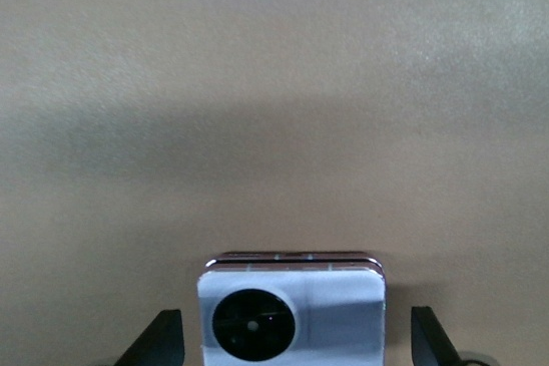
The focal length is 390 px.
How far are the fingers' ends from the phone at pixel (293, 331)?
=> About 15 millimetres
